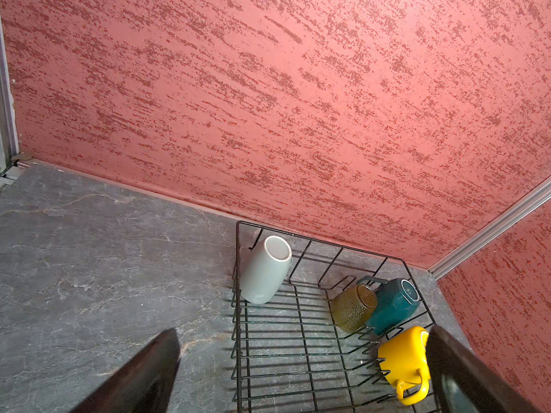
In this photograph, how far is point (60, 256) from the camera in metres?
0.416

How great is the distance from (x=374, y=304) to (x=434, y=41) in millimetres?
459

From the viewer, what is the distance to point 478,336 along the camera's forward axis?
2.431ft

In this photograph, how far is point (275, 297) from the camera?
526 mm

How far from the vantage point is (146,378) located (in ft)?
0.264

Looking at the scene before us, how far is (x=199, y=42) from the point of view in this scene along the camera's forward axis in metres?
0.397

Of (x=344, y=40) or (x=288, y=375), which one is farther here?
(x=288, y=375)

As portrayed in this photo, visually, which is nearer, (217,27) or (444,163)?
(217,27)

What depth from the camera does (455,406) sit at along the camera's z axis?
76 millimetres

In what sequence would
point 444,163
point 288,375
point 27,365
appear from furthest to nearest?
point 444,163 > point 288,375 > point 27,365

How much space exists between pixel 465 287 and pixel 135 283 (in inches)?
37.96

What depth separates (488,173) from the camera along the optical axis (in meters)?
0.603

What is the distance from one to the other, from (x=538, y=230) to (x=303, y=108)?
77.9cm

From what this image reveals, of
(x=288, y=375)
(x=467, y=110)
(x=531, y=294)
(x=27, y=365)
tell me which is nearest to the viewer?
(x=27, y=365)

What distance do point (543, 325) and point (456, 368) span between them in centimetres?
89.0

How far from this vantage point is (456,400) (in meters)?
0.076

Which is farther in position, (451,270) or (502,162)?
(451,270)

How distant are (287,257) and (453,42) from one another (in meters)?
0.450

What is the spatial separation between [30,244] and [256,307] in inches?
13.94

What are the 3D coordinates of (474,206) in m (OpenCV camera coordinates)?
(0.599, 0.001, 0.692)

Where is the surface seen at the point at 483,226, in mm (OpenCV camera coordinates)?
(692, 61, 763)

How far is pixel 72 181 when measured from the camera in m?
0.502

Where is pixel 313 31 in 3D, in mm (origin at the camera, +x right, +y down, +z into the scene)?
(62, -259, 385)
